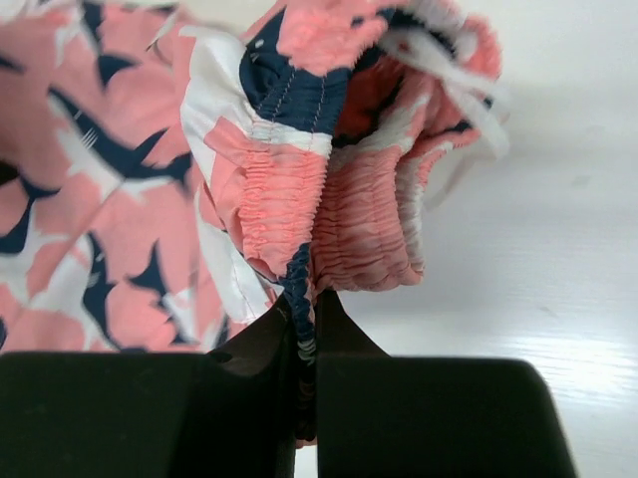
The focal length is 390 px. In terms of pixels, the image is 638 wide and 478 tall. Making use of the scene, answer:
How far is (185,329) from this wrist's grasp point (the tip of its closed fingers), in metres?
0.220

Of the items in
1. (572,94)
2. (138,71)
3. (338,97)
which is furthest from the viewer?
(138,71)

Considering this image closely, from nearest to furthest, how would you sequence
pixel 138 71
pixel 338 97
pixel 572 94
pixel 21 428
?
pixel 21 428 → pixel 338 97 → pixel 572 94 → pixel 138 71

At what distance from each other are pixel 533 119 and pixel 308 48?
0.226 meters

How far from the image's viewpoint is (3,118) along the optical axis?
0.336 metres

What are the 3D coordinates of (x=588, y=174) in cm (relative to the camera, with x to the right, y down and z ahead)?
(18.6, -4.4, 27.7)

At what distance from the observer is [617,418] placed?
295mm

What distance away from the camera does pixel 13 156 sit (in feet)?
1.118

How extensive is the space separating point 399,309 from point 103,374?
291 millimetres

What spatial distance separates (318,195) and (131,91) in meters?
0.288

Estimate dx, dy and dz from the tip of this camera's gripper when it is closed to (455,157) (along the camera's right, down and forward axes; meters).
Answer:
(0.100, -0.077, 0.140)

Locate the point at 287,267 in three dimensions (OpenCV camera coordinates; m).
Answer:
(-0.011, 0.009, 0.107)

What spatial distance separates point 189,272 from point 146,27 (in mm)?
201

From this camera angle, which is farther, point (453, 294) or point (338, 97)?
point (453, 294)

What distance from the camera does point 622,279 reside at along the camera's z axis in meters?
0.282

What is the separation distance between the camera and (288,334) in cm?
9.3

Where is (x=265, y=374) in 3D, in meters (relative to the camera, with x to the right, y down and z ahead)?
(-0.010, 0.021, 0.060)

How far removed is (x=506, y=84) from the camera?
0.910 ft

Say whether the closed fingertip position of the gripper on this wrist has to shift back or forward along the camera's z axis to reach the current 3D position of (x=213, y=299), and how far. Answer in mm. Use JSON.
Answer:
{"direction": "forward", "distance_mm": 169}

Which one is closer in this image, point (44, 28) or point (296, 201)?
point (296, 201)

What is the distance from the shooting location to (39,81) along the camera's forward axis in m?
0.333

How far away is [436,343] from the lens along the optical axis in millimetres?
309

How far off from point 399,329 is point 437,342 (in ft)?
0.102

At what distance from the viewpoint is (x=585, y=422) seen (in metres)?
0.299

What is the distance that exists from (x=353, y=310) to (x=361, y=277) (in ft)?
0.615

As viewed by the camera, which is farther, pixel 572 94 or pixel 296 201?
pixel 572 94

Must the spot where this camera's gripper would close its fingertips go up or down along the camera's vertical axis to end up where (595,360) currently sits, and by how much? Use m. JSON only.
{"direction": "down", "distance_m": 0.075}
